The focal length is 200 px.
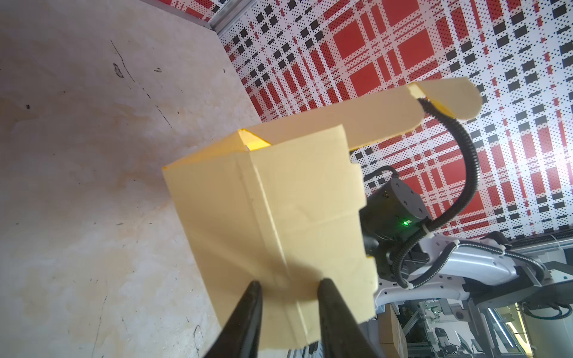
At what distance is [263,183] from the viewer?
3.32 inches

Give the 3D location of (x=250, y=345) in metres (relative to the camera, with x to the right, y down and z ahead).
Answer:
(-0.014, 0.055, 0.071)

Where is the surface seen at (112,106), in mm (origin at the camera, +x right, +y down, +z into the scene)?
(-250, -92, 283)

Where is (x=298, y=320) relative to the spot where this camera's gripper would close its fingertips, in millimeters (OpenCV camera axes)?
(5, 14, 4)

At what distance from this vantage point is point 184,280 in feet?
0.93

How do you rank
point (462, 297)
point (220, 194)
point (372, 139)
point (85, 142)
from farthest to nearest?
point (462, 297)
point (85, 142)
point (372, 139)
point (220, 194)

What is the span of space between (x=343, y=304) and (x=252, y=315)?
0.03 metres

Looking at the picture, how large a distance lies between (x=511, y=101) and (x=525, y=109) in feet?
0.13

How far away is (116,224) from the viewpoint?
239 millimetres

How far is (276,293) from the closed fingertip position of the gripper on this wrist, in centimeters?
0.6

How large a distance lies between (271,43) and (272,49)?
0.01m

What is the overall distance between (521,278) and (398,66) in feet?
1.70

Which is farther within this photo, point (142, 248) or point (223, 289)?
point (142, 248)

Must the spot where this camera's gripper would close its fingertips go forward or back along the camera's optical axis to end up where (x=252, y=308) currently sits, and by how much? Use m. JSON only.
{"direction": "back", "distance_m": 0.019}

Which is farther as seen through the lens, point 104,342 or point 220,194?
point 104,342

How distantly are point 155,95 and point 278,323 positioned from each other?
393 mm

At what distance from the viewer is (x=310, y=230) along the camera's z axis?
9.2cm

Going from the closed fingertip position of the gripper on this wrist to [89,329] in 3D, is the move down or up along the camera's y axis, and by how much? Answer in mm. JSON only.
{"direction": "down", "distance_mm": 86}

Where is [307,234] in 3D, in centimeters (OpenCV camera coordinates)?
(0.8, 2.4, 9.2)

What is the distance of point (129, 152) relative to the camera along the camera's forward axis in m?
0.28

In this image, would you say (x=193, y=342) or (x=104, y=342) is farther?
(x=193, y=342)

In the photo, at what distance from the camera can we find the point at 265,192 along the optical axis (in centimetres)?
8.5

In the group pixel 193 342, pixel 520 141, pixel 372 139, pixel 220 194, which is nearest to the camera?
pixel 220 194

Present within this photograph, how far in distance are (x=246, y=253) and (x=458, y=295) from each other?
481 mm

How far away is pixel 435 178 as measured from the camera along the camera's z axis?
65.2 cm

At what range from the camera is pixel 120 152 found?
0.27 m

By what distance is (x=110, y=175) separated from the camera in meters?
0.25
